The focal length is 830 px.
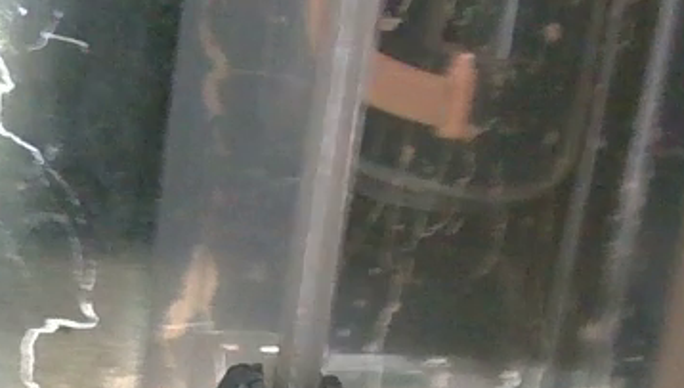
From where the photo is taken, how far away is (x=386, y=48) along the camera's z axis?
253mm

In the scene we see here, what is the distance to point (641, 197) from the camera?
1.084 feet

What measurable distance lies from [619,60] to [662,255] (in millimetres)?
83

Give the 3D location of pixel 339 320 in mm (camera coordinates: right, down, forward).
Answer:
(-1, 40, 255)

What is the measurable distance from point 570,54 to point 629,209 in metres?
0.069

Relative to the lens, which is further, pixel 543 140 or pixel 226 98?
pixel 543 140

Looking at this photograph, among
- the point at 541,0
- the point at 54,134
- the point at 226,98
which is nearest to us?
the point at 54,134

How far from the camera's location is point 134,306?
21.5cm

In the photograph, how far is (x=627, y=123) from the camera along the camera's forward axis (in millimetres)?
322

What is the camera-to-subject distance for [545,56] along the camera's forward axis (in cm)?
29.5

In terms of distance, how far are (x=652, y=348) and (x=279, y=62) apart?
0.692 feet

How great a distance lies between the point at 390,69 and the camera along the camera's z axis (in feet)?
0.838

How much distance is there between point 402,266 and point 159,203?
87 millimetres

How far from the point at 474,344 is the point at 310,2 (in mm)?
132

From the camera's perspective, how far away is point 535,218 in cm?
30.1

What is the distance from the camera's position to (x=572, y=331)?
0.320 m

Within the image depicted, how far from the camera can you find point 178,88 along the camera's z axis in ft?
0.713

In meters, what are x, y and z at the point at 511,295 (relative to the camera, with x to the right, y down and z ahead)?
(0.061, 0.037, 0.299)

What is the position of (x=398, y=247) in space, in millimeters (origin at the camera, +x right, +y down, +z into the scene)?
(18, 18, 266)

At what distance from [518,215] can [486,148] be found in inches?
1.16

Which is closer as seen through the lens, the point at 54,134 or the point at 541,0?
the point at 54,134

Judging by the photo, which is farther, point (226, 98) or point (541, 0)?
point (541, 0)

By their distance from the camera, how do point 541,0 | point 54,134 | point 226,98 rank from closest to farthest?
point 54,134 → point 226,98 → point 541,0
